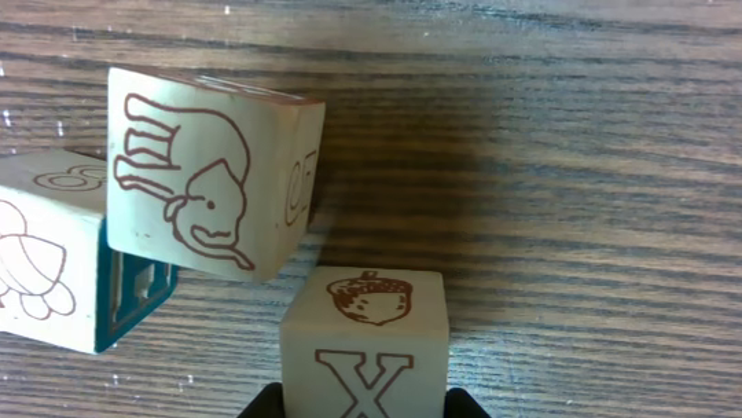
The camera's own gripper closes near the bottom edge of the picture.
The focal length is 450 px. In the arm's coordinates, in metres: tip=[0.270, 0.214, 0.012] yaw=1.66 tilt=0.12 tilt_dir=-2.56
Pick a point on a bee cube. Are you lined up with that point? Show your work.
Bee cube: pixel (41, 283)
Where the gripper would land: (377, 409)
Offset right in the picture ≈ -0.061 m
Offset up in the picture ≈ 0.031 m
Picture right, in the arm's axes = (cos(yaw), sin(yaw)) = (cos(1.66), sin(1.66)) = (-0.089, 0.996)
Picture up, in the arm's axes = (-sin(yaw), cos(yaw)) = (-0.996, -0.089)
Move = offset right · picture right + offset up · picture up = -0.061 · (-0.089, 0.996) + 0.031 · (-0.996, -0.089) = (-0.025, -0.064) m
Target = tip + move = (0.270, 0.214) + (-0.025, -0.064) = (0.245, 0.150) m
Distance to move = √((-0.025)² + (-0.064)²) = 0.069 m
Lined up (within 0.02 m)? 0.069 ≥ 0.02, so no
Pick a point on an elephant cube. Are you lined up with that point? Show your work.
Elephant cube: pixel (215, 138)
Where the gripper would land: (377, 409)
Offset right in the picture ≈ -0.025 m
Offset up in the picture ≈ 0.056 m
Picture right, in the arm's axes = (cos(yaw), sin(yaw)) = (cos(1.66), sin(1.66)) = (-0.089, 0.996)
Picture up, in the arm's axes = (-sin(yaw), cos(yaw)) = (-0.996, -0.089)
Move = offset right · picture right + offset up · picture up = -0.025 · (-0.089, 0.996) + 0.056 · (-0.996, -0.089) = (-0.054, -0.030) m
Target = tip + move = (0.270, 0.214) + (-0.054, -0.030) = (0.216, 0.184) m
Distance to move = √((-0.054)² + (-0.030)²) = 0.062 m
Lined up (within 0.02 m)? 0.062 ≥ 0.02, so no
